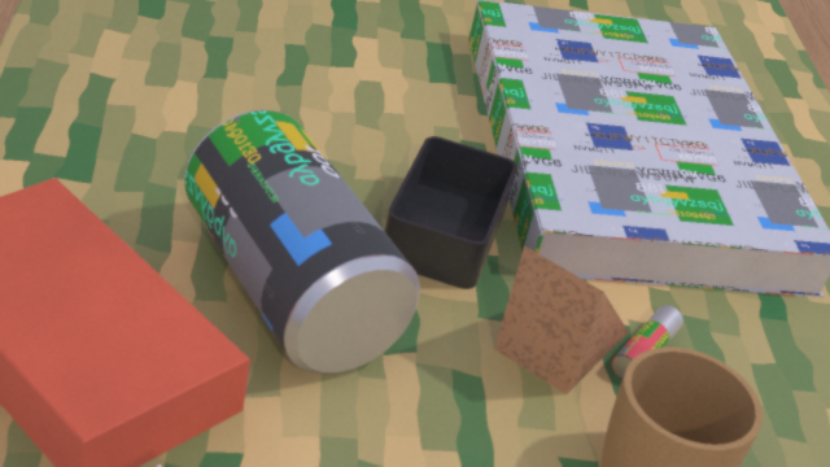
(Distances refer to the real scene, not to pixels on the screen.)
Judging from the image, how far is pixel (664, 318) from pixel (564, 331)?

About 73mm

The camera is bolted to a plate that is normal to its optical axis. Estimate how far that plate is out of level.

About 53 deg

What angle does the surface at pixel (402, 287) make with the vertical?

About 0 deg

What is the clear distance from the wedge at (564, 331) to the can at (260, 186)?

About 43mm

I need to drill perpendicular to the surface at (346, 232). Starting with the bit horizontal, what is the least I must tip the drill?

About 89 deg

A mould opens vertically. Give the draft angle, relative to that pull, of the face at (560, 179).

About 90 deg

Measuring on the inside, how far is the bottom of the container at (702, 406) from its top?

About 45mm

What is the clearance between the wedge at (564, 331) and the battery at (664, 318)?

About 6mm

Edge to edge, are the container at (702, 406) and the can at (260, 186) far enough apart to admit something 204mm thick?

No

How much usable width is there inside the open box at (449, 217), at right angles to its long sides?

About 48mm

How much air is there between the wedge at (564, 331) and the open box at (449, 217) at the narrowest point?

About 32mm

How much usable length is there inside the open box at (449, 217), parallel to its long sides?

About 78mm

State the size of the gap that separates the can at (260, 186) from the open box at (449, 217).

About 21mm

